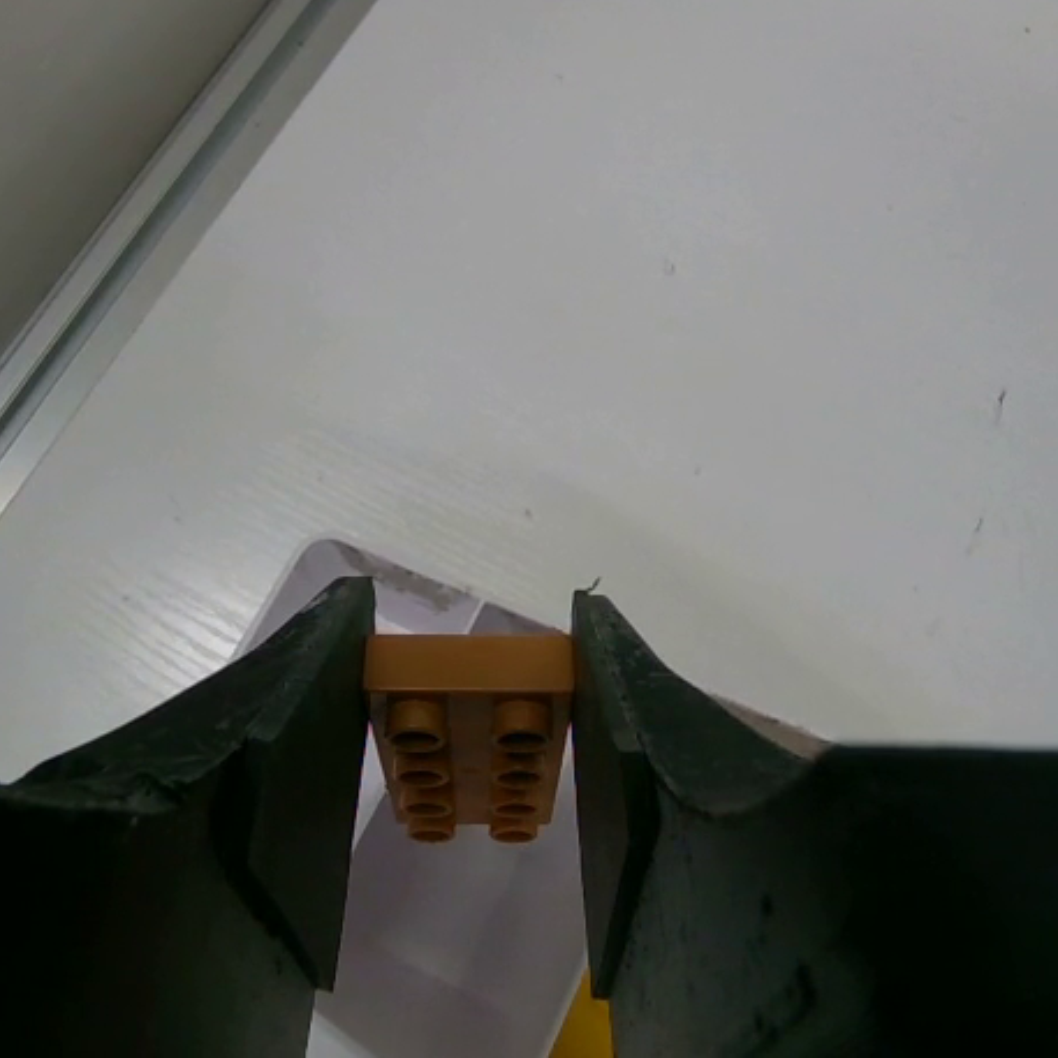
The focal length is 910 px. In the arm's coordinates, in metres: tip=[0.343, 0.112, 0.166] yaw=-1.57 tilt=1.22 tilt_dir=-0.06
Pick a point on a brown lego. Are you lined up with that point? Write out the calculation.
Brown lego: at (468, 709)
Spot straight below the gripper: (411, 714)
Error right in the picture ≈ -0.001 m
Error up in the picture ≈ -0.017 m
Picture right, in the arm's axes = (cos(yaw), sin(yaw)) = (cos(-1.57), sin(-1.57)) = (0.001, -1.000)
Picture up, in the arm's axes = (-sin(yaw), cos(yaw)) = (1.000, 0.001)
Move = error right · picture right + error up · picture up = -0.001 · (0.001, -1.000) + (-0.017) · (1.000, 0.001) = (-0.017, 0.001) m
Goal = tip + move = (0.343, 0.112) + (-0.017, 0.001) = (0.326, 0.113) m
Length of the move = √((-0.017)² + 0.001²) = 0.017 m
Lined up (within 0.02 m)? 0.017 < 0.02, so yes
